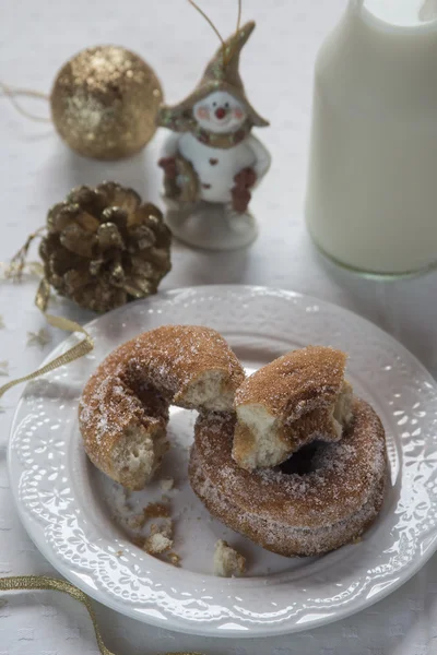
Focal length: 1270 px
Check the length of the snowman's pointed hat at (215,82).
Estimated 5.5 cm.
is the doughnut at (294,495) thinner than 5 cm across
no
The gold pine cone at (105,247): how wide?
5.4 cm or so.
What gripper opening do I need for the gold glitter ornament ball at (106,103)?
About 5.0 cm.
